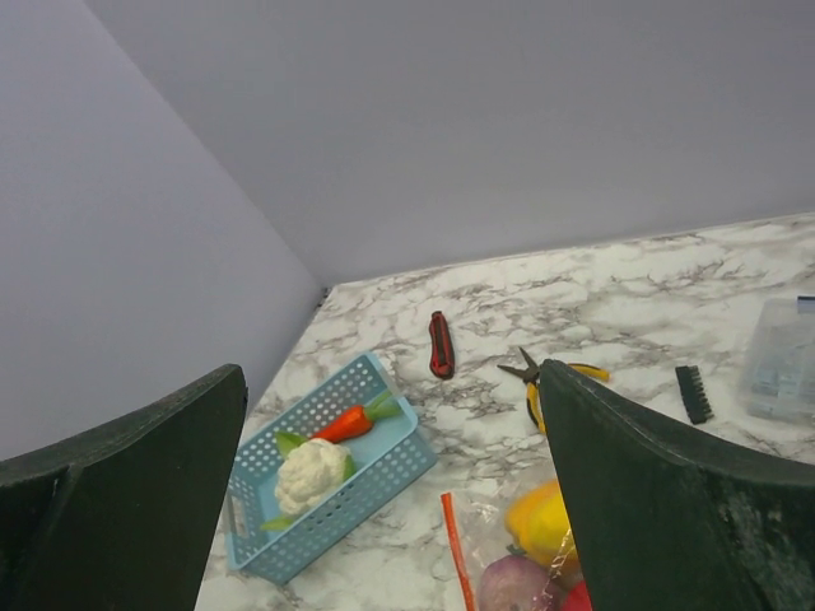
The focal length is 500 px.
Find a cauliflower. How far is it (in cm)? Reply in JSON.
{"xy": [312, 471], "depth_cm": 66.4}
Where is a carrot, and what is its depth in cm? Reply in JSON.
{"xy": [358, 419], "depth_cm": 76.1}
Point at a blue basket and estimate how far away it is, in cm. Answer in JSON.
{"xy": [391, 455], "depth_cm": 62.4}
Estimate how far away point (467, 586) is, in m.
0.524
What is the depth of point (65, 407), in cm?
77.5
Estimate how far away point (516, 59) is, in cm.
67.4
